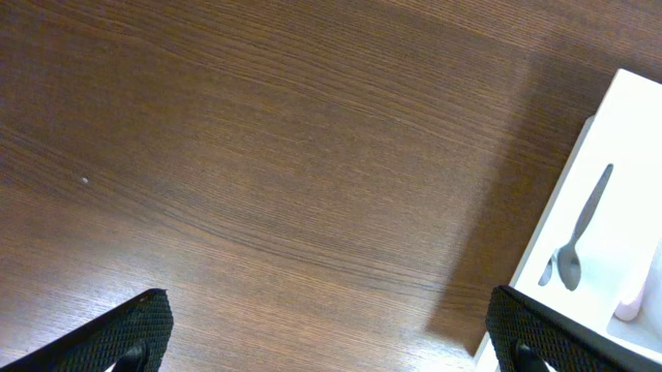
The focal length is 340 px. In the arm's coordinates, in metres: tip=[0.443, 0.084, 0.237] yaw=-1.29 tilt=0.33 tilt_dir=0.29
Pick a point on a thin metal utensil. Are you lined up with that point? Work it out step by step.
Thin metal utensil: pixel (566, 256)
Going straight down, the gripper lands at: (331, 191)
Offset right in the image ≈ 0.243 m
Offset up in the image ≈ -0.064 m
Image right, in the arm's axes = (cos(yaw), sin(yaw)) = (cos(-1.29), sin(-1.29)) = (0.277, -0.961)
Image up, in the arm's axes = (-sin(yaw), cos(yaw)) = (0.961, 0.277)
Move = offset right · image right + offset up · image up = 0.243 · (0.277, -0.961) + (-0.064) · (0.961, 0.277) = (0.006, -0.251) m
Goal = tip + move = (0.443, 0.084) + (0.006, -0.251) = (0.449, -0.167) m
Length of the move = √(0.006² + (-0.251)²) = 0.251 m
Lined up (within 0.02 m)? 0.251 ≥ 0.02, so no
